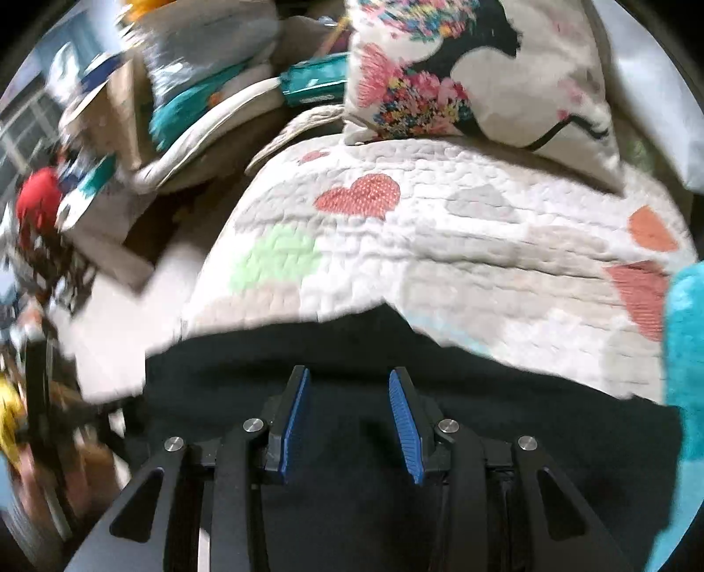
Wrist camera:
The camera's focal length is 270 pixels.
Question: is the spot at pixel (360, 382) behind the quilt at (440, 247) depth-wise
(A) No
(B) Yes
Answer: A

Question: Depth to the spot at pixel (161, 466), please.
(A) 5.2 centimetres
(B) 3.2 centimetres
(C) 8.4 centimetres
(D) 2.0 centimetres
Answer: A

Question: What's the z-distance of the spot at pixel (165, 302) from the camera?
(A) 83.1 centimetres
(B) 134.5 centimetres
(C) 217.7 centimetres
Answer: A

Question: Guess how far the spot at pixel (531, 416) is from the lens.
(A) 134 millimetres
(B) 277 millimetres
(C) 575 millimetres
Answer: A

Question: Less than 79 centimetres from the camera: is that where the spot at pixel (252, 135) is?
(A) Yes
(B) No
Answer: A

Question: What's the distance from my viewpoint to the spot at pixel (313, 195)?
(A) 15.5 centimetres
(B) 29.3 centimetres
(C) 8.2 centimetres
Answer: B

